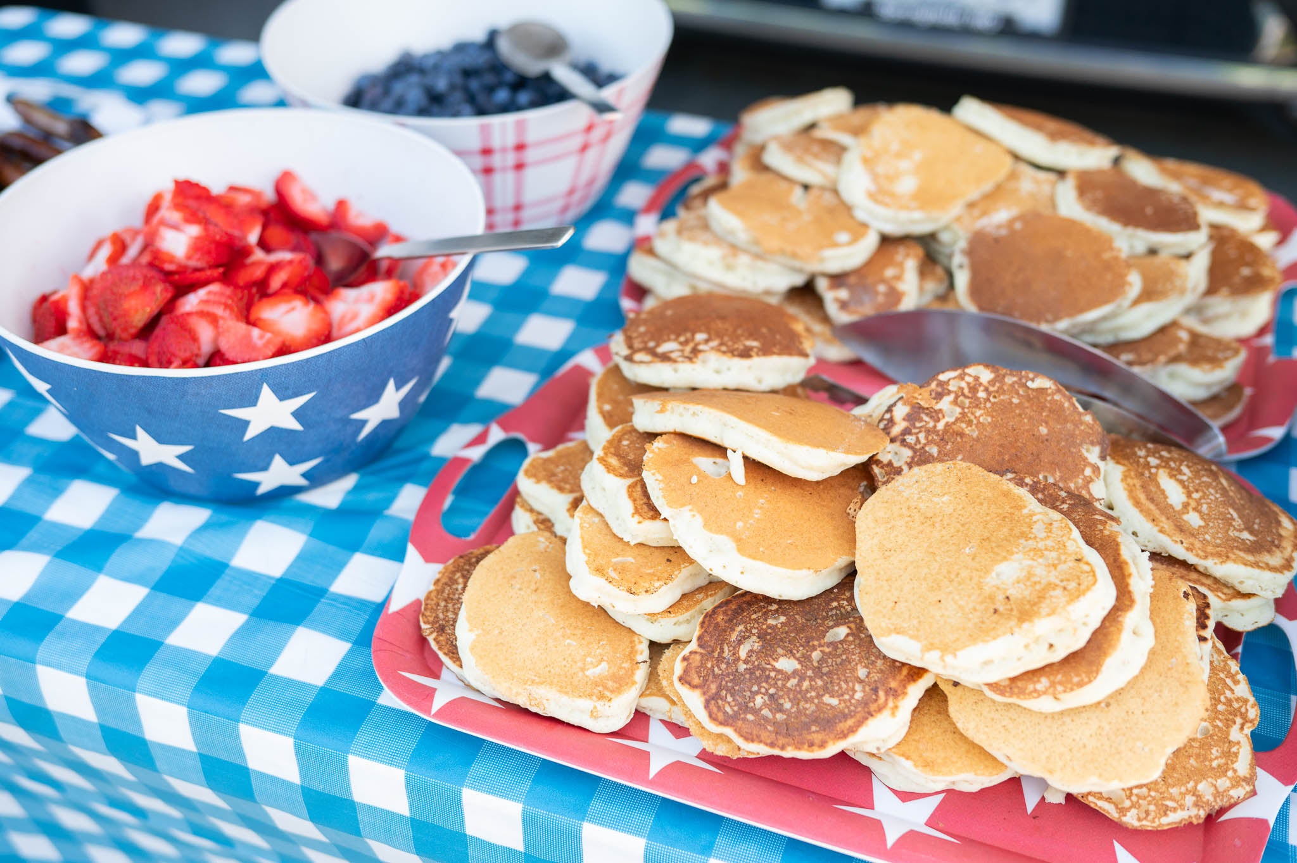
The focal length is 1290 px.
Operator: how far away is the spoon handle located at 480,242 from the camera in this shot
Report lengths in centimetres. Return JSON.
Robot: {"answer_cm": 55.2}
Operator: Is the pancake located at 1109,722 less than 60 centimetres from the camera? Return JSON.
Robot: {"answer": true}
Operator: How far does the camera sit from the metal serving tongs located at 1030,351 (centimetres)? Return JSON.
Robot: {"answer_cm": 59.0}
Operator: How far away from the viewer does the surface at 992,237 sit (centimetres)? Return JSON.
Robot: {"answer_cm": 64.1}
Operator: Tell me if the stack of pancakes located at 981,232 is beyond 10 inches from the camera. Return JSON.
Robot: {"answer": true}
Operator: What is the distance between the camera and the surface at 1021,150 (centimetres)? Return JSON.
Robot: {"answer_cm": 69.9}
